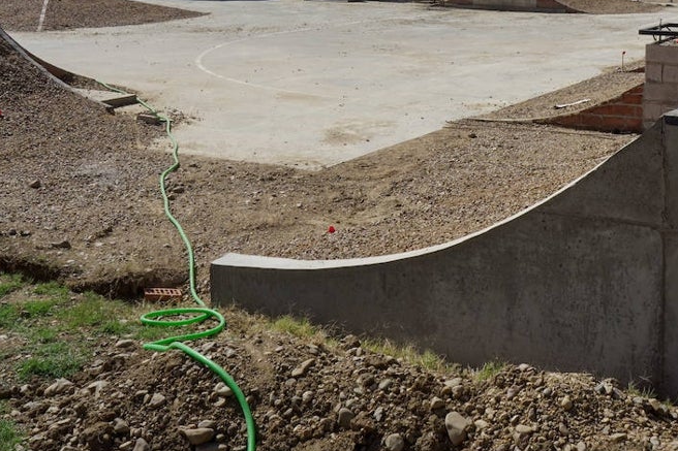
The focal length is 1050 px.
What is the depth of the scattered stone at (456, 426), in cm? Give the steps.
Endpoints: (455, 411), (455, 446)
True size ≈ 17.4 cm
Size in pixels = 446 - 411 = 35 px
Distance = focal length · true size / size in pixels = 1050 · 17.4 / 35 = 522.0 cm
